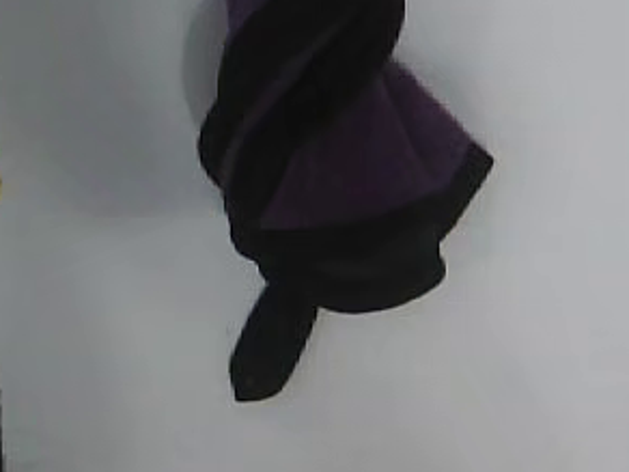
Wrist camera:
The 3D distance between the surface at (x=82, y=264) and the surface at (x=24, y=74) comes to 55 millimeters.
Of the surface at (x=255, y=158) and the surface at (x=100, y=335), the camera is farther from the surface at (x=100, y=335).
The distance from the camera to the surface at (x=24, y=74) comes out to 305 millimeters.
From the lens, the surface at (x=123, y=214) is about 305 millimeters away.
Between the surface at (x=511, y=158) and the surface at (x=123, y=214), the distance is 107 millimeters.
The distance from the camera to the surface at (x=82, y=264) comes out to 311 millimeters.
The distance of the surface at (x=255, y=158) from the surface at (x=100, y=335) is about 89 millimeters.
